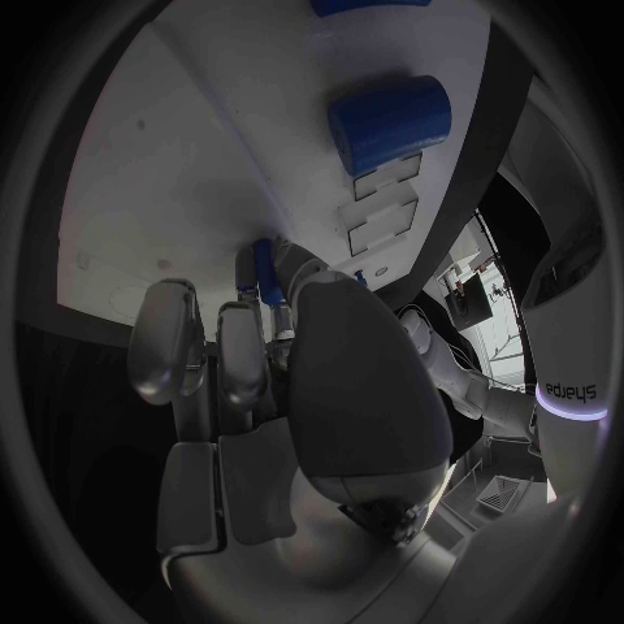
* **less depth (pixel [397, 252] vs the small blue peg at pixel [264, 272]):** the small blue peg at pixel [264, 272]
* **pixel [259, 209] z distance from camera:** 3.9 in
* **measured depth of pixel [445, 219]:** 7.4 in
